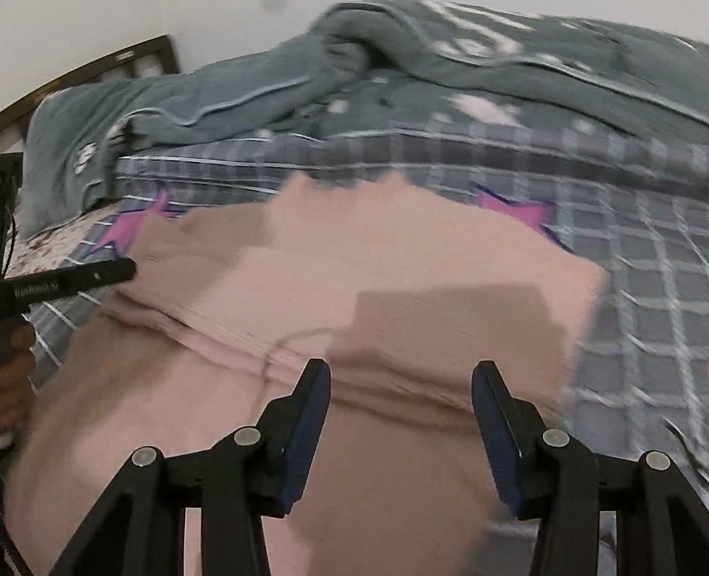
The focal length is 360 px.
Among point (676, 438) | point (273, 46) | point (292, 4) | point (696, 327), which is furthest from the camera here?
point (273, 46)

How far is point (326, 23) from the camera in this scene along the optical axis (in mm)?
349

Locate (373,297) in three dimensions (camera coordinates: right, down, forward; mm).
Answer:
(12, 6, 223)

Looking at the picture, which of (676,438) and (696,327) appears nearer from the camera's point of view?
(676,438)

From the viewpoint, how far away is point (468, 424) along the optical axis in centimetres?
15.0

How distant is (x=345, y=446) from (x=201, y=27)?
1164 millimetres

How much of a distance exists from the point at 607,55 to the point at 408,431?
0.423 meters

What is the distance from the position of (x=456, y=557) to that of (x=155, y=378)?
19.9 cm

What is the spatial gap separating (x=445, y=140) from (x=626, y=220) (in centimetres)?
18.3

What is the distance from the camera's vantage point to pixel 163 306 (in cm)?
23.8

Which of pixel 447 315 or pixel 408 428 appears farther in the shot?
pixel 447 315

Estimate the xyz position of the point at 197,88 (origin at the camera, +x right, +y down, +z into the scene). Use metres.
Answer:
(-0.278, -0.331, 0.501)

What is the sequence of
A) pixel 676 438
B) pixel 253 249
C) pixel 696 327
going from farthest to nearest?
pixel 253 249
pixel 696 327
pixel 676 438

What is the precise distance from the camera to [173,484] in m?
0.066

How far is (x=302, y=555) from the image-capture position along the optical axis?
11.4 centimetres

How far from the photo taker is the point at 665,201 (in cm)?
23.7

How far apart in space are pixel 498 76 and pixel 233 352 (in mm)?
344

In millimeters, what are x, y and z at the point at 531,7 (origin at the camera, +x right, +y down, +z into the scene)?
(307, -522, 452)

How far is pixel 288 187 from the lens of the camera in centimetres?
36.4

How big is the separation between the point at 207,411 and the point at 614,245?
30.4 centimetres

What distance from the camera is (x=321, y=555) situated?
0.113 meters

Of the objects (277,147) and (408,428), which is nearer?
(408,428)

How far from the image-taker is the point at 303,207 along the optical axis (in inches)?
13.37
